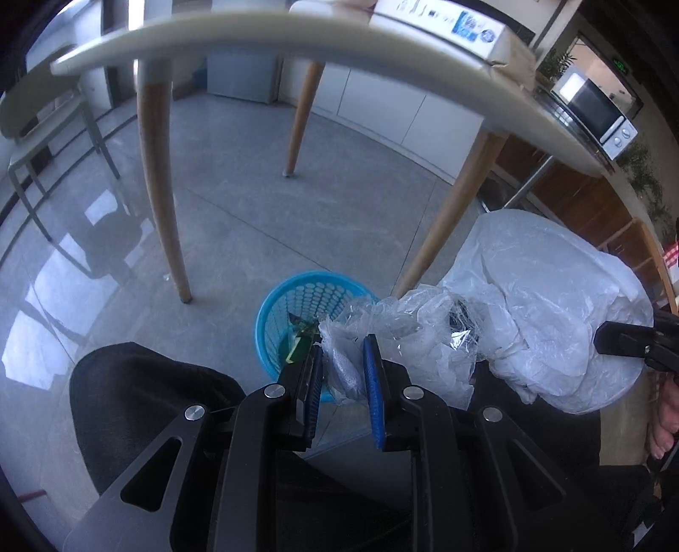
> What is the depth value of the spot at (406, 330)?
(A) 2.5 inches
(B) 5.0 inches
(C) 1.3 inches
B
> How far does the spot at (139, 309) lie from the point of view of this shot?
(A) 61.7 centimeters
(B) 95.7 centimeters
A
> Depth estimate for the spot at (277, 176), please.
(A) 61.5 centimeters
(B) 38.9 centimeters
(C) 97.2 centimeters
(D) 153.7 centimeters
C
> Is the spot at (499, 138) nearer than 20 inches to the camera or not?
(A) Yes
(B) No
A
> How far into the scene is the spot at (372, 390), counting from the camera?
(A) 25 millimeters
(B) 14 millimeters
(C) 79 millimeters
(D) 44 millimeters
C
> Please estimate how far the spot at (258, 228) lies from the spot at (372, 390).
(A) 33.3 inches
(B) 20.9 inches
A
